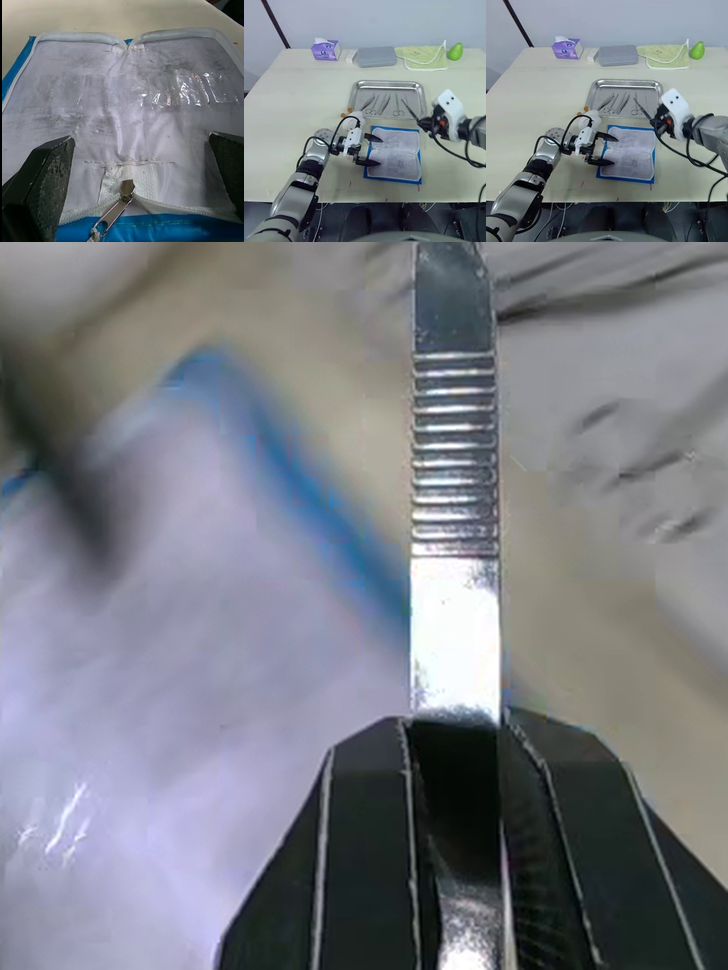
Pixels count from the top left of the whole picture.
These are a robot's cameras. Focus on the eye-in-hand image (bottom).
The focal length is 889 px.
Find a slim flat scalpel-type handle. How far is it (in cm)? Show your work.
Position in the image: (455, 486)
Edges: (412, 609), (501, 607)
Apparent size = sqrt((501 - 412)^2 + (609 - 607)^2) = 89 px
Physical size: about 1.0 cm
Depth = focal length * physical size / apparent size = 889 * 1.0 / 89 = 10.0 cm
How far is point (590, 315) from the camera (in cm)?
27.3
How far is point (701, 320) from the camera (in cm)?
27.4
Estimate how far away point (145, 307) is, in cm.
26.3
